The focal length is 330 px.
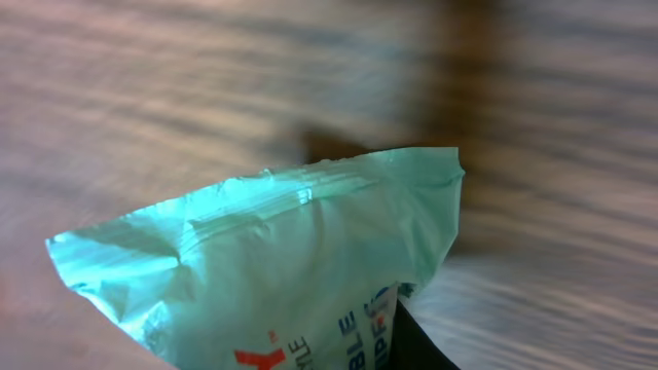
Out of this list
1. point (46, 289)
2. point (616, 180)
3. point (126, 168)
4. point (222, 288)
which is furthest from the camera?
point (46, 289)

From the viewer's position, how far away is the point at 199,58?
0.292 ft

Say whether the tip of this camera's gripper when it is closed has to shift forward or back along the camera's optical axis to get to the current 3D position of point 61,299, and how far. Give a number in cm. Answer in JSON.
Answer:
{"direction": "forward", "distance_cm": 6.7}

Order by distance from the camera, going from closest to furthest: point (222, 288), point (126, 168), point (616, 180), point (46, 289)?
point (222, 288) → point (616, 180) → point (126, 168) → point (46, 289)

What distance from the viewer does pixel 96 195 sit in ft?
0.403

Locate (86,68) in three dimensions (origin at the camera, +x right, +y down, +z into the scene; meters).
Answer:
(-0.072, -0.035, 0.100)

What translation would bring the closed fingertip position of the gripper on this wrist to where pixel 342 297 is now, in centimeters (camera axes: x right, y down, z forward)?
(0.3, -1.4, -3.4)

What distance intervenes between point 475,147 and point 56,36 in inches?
4.81

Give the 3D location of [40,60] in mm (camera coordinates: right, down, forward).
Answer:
(-89, -38, 103)

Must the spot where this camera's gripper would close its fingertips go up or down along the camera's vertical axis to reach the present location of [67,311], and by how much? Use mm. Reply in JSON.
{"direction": "down", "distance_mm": 29}

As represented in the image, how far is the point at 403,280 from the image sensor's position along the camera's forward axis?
2.68 inches

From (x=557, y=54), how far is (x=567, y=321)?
7.4 cm

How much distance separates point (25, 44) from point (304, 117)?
9.1 cm

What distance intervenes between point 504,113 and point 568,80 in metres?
0.013

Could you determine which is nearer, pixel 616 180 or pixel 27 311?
pixel 616 180

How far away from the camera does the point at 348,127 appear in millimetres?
87

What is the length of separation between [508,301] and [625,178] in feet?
0.146

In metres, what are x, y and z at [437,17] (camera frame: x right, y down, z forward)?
(0.024, -0.036, 0.071)

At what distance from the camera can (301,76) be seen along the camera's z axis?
8.4 centimetres

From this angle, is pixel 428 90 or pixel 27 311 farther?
pixel 27 311

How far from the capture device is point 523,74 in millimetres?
72

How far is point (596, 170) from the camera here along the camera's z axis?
76 mm

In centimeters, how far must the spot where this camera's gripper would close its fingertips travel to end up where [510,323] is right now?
5.7

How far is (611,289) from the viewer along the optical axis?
0.087 meters

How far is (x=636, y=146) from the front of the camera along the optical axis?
72 mm

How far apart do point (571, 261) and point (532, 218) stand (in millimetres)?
17

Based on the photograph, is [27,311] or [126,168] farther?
[27,311]
